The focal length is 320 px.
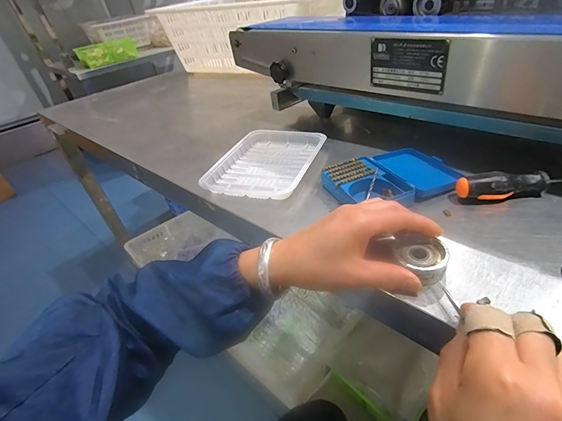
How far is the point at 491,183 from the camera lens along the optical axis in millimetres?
333

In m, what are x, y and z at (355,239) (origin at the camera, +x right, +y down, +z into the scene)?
(0.061, 0.023, 0.258)

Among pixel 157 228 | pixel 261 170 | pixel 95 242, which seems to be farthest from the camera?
pixel 95 242

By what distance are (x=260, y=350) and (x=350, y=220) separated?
2.295ft

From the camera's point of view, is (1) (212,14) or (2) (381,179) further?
(1) (212,14)

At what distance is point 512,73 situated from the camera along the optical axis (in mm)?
520

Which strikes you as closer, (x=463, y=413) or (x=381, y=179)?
(x=463, y=413)

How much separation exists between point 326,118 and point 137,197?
160.8 cm

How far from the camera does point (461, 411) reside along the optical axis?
160 millimetres

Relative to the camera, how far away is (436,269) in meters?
0.261

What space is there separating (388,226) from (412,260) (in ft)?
0.135

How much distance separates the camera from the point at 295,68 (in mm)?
593

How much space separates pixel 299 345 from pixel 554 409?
701 millimetres

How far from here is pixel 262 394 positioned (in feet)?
2.961

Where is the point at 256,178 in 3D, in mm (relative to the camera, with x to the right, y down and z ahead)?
(-33, -46, 461)

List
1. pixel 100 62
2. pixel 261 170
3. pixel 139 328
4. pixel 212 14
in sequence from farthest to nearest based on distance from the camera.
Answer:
pixel 100 62 → pixel 212 14 → pixel 261 170 → pixel 139 328

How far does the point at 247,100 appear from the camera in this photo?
0.773 m

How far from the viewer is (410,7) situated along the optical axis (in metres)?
0.563

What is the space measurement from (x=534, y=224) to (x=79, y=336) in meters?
0.451

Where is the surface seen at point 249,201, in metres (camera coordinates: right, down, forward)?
(-0.039, -0.012, 0.420)

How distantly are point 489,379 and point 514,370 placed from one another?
0.013 m

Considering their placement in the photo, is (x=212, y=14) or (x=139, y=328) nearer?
(x=139, y=328)

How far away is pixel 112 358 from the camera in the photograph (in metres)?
0.296
